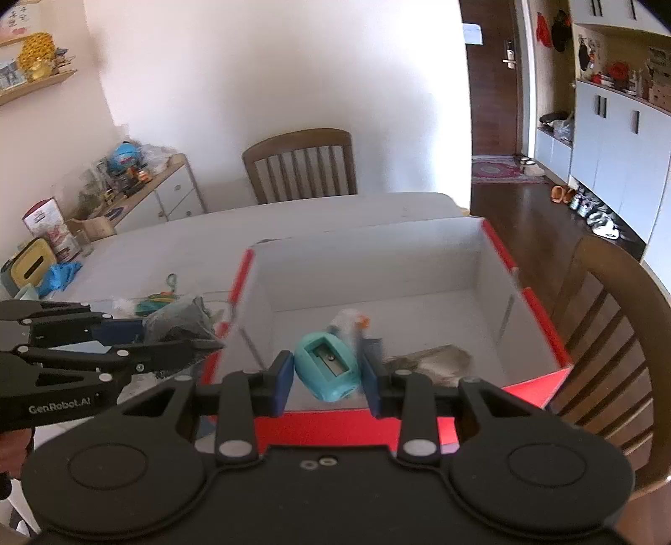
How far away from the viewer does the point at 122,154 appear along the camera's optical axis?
1122mm

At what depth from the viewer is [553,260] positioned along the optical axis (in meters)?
1.452

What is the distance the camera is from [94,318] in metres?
0.168

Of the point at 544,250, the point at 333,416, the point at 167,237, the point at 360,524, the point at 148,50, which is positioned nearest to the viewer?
the point at 360,524

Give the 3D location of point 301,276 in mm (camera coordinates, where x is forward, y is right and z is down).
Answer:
(381, -33, -12)

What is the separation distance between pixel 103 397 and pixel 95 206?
4.046ft

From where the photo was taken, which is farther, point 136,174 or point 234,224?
point 136,174

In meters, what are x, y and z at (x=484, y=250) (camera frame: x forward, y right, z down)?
(0.325, 0.179, -0.041)

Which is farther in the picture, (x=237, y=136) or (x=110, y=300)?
(x=237, y=136)

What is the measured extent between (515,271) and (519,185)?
2524 millimetres

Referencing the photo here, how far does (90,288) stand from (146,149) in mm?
922

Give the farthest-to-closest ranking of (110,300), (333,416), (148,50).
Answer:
(148,50)
(110,300)
(333,416)

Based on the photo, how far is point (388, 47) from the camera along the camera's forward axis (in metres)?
0.924

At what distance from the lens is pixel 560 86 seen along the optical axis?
1775mm

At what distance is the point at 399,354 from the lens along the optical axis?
334 mm

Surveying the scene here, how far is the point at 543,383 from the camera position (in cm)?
17.2

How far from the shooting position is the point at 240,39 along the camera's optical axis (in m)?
0.920

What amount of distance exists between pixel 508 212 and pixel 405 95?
4.193 ft

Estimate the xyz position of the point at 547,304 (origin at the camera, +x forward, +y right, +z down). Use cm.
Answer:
(124.5, 106.1, 8.7)

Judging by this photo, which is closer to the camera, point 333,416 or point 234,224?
point 333,416

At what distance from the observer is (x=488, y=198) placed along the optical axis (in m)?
2.055

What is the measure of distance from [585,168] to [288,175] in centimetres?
210.9

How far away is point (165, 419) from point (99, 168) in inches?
57.81
